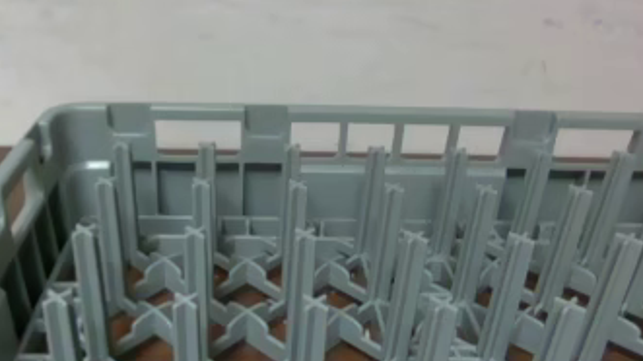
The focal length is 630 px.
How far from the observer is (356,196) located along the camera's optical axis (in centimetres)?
44.7

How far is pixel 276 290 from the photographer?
394 millimetres

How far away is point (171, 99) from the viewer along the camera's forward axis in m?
0.580

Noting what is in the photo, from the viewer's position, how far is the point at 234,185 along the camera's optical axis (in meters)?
0.441

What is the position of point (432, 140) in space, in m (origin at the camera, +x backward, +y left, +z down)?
(-0.575, -0.095, -0.034)

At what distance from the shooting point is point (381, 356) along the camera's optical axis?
0.342m

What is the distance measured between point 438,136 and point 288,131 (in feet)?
0.631

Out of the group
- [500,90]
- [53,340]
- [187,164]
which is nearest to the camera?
[53,340]

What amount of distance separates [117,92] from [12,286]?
287mm

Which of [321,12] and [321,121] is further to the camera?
[321,12]

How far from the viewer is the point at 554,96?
61.5cm

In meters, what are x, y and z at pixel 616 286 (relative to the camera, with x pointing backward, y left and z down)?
(-0.337, -0.151, 0.055)

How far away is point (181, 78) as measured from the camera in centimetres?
57.4

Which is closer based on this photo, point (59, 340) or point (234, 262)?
point (59, 340)

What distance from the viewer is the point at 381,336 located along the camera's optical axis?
0.362 meters

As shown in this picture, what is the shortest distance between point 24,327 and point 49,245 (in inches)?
2.58

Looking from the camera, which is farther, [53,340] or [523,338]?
[523,338]

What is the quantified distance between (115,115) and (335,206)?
0.165 metres

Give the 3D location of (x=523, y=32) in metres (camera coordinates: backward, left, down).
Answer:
(-0.587, -0.174, -0.128)

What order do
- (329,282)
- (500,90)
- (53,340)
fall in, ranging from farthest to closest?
(500,90), (329,282), (53,340)

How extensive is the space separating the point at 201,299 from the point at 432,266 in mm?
181

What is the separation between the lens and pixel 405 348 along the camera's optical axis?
33.4cm

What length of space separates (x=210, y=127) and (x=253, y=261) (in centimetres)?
16.2
